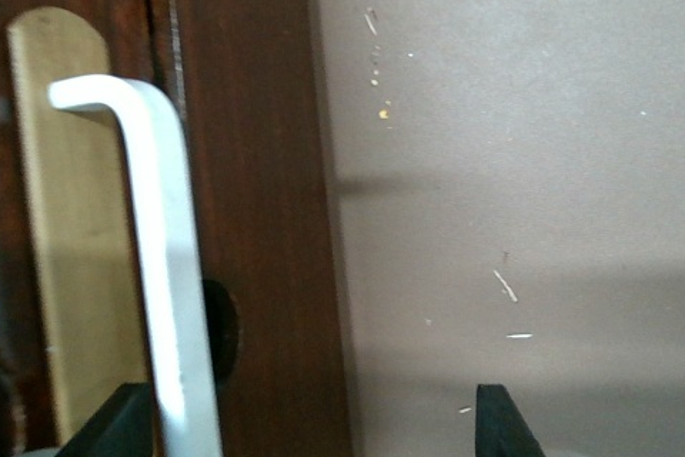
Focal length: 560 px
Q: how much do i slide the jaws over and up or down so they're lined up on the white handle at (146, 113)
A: Correction is 3.8 cm left and 8.2 cm up.
